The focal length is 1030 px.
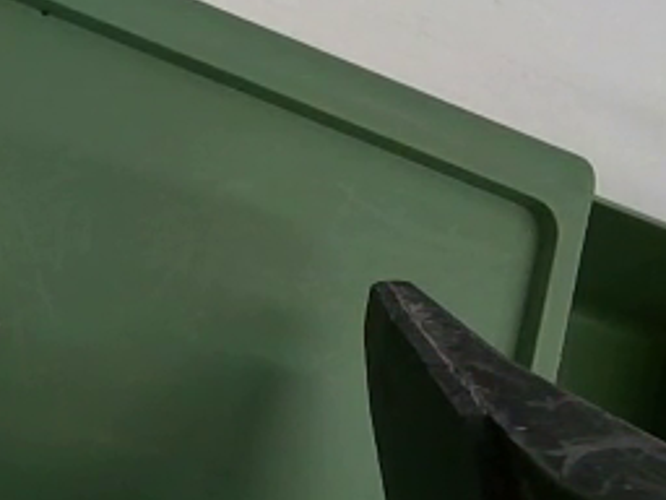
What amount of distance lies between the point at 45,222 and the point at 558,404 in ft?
0.28

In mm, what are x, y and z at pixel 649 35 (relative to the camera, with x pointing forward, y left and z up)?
(489, -145, 100)

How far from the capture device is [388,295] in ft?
0.45

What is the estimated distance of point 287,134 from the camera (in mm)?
171

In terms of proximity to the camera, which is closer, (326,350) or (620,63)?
(326,350)

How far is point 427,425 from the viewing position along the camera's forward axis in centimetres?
11.0

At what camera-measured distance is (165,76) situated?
0.16 metres

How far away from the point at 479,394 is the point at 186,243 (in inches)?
2.90

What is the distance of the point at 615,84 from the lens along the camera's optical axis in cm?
47.7

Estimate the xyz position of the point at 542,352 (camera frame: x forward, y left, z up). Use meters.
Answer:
(0.181, -0.035, -0.017)

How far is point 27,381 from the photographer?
150 millimetres

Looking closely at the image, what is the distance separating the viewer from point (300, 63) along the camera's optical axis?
0.17m

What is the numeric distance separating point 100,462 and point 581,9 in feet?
1.26

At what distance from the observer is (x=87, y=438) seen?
0.501ft

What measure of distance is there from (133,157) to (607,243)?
108mm

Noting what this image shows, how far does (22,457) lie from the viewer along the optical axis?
0.488 ft

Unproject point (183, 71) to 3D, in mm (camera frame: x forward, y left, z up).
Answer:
(165, 25, 29)

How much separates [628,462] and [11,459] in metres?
0.10

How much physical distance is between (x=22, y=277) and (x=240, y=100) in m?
0.05
